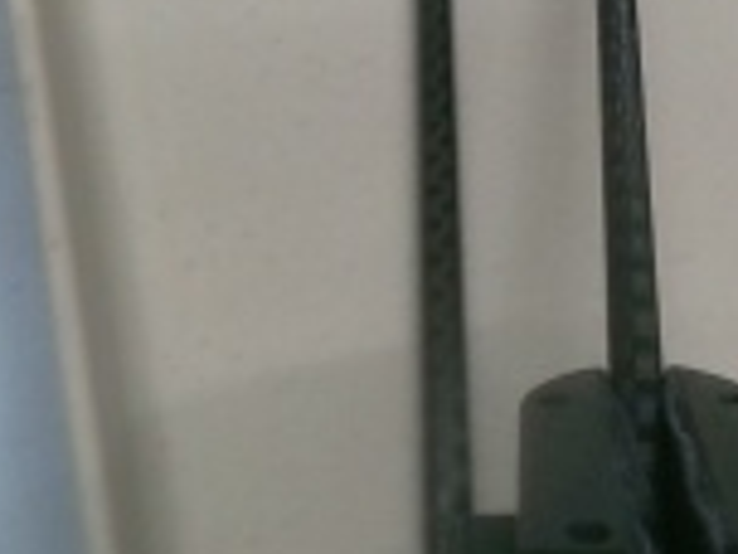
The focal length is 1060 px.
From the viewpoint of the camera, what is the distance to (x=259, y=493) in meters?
0.118

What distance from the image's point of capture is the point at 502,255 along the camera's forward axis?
138mm

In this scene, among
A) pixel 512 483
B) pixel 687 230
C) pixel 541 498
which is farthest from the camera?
pixel 687 230

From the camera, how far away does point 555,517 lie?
77mm

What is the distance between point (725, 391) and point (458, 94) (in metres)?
0.068

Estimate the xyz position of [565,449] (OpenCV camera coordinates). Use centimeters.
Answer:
(1.7, 1.5, 8.7)

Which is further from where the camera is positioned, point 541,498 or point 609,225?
point 609,225

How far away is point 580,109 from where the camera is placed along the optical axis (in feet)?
0.495

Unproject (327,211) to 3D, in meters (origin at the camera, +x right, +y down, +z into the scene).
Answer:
(-0.005, -0.008, 0.136)

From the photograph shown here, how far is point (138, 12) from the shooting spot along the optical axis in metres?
0.145

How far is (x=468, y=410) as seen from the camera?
0.416 feet

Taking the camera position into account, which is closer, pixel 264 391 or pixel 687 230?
pixel 264 391

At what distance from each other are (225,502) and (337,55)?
0.063 m

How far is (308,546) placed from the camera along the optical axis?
116 mm

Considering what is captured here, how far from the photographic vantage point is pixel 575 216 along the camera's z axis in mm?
142

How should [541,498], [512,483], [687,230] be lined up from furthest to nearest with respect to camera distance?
1. [687,230]
2. [512,483]
3. [541,498]

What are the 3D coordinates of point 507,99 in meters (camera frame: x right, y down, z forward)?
(0.020, -0.025, 0.149)

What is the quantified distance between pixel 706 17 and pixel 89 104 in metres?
0.092

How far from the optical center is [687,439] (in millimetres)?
88

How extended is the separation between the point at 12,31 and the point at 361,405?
65mm

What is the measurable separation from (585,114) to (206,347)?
63mm

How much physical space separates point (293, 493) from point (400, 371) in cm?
2.0
